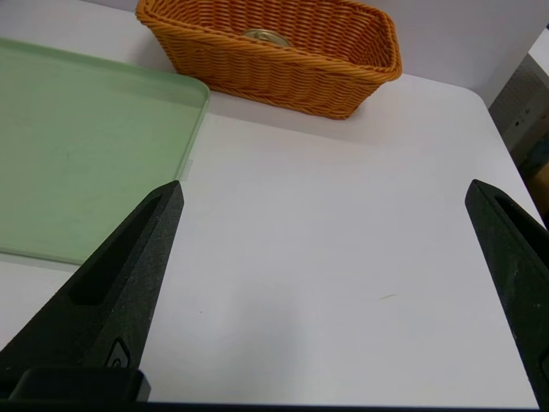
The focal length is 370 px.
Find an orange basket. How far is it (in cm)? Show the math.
Position in the image: (314, 76)
Endpoints: (170, 59), (400, 59)
Span in the image = 400 − 170 = 230 px
Actual span ≈ 25.8 cm
Depth = focal length × actual span ÷ span in the image = 370 × 25.8 ÷ 230 = 41.5 cm
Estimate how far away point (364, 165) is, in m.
0.42
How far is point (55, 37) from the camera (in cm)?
46.8
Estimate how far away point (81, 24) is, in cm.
50.0
